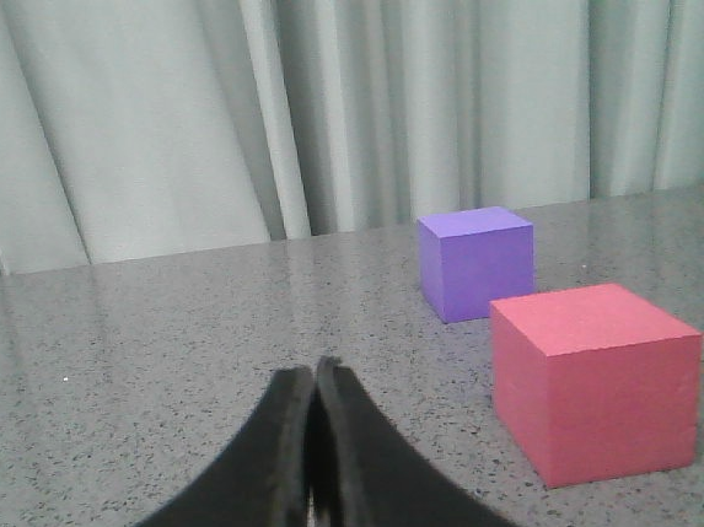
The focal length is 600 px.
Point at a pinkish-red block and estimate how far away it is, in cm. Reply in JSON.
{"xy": [596, 367], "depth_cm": 22.6}
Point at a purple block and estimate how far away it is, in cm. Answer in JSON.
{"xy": [478, 251], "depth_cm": 38.4}
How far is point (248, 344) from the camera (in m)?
0.406
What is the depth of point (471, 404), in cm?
30.3
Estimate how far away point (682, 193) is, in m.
0.628
